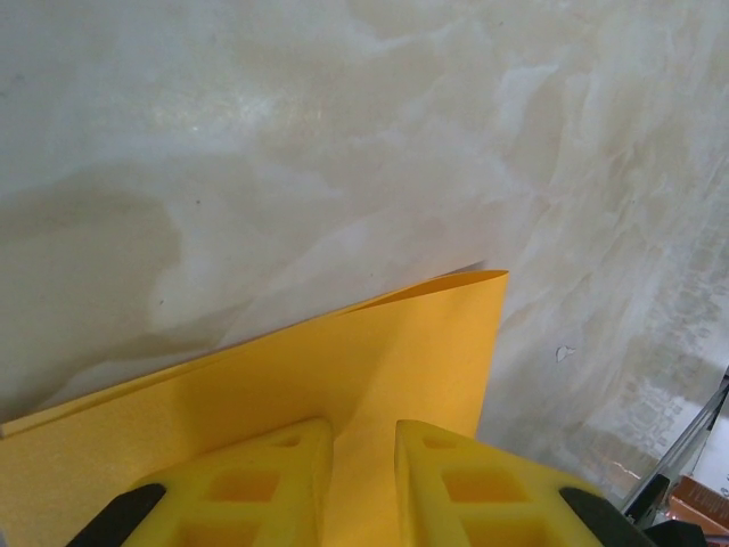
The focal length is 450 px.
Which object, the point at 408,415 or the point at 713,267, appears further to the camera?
the point at 713,267

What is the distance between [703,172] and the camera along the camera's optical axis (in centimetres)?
19.9

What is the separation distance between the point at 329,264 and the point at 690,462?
26.79 inches

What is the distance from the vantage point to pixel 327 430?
0.088 metres

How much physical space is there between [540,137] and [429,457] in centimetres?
7.9

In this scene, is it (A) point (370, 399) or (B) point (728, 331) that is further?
(B) point (728, 331)

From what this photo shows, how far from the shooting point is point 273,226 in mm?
69

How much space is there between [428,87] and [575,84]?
5.3 cm

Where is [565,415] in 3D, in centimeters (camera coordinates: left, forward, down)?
(-8.9, 18.9, 5.9)

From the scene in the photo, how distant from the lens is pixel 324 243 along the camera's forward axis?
3.02 inches

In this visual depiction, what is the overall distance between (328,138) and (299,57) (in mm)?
12

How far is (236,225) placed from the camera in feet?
0.215

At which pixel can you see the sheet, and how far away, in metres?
(387, 343), 0.094 metres

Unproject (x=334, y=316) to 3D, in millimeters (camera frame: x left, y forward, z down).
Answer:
(4, 83, 7)

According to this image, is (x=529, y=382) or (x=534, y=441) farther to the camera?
(x=534, y=441)

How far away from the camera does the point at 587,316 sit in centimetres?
16.7

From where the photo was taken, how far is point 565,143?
116 mm

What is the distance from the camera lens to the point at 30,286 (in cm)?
5.2
